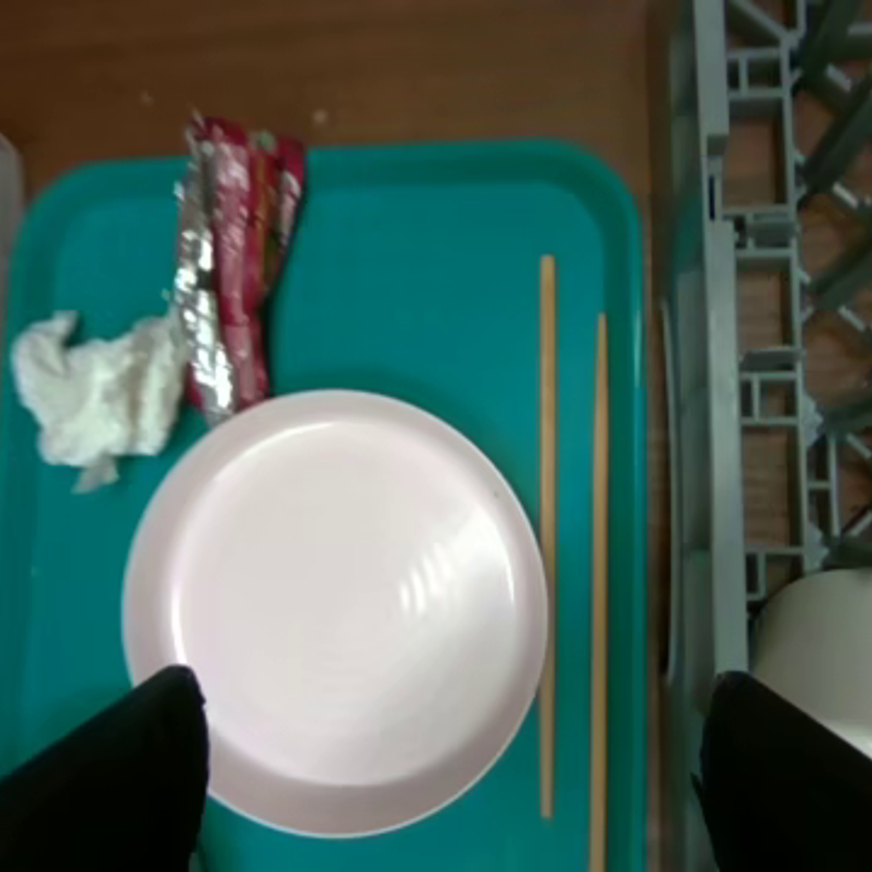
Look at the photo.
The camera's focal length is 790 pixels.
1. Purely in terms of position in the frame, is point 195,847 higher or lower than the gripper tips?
lower
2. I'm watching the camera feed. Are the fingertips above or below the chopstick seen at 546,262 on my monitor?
below
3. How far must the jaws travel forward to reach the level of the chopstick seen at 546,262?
28.2 centimeters
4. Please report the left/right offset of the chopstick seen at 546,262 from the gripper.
right by 4.1 centimeters
